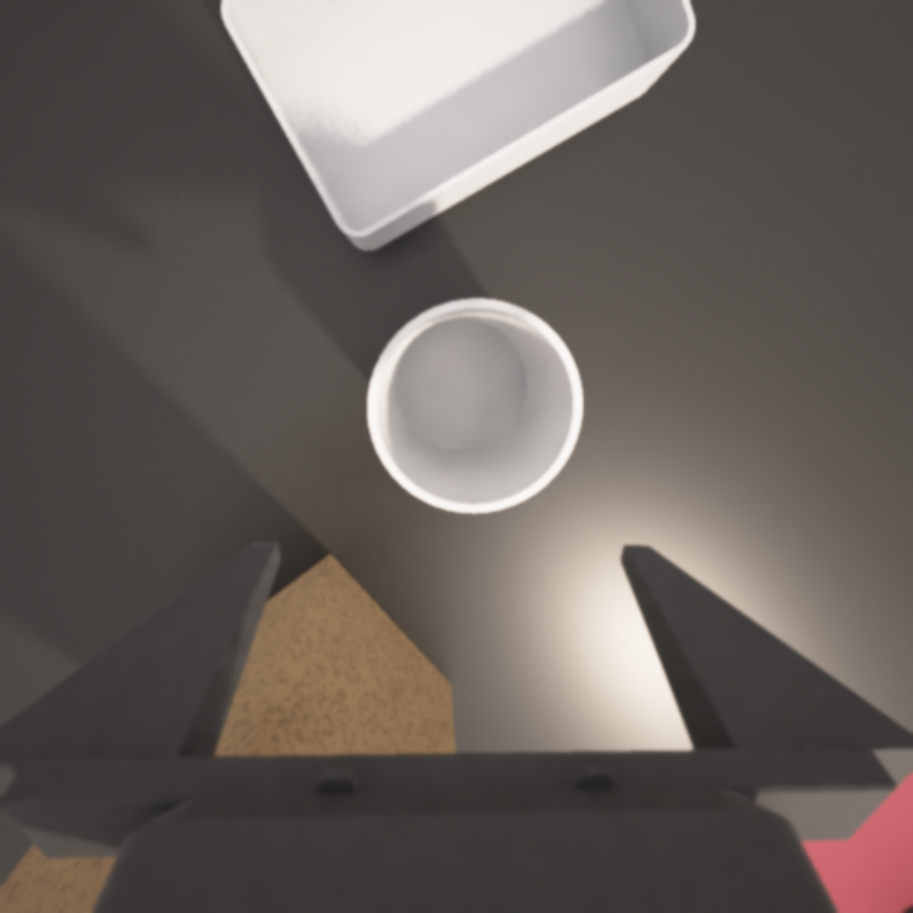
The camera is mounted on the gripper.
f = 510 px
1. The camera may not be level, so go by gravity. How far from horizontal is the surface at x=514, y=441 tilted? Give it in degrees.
approximately 88 degrees
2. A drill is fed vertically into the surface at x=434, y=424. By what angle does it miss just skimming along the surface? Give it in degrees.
approximately 90 degrees
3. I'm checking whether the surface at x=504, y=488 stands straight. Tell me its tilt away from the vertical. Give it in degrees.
approximately 1 degree
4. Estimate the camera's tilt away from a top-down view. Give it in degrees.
approximately 15 degrees
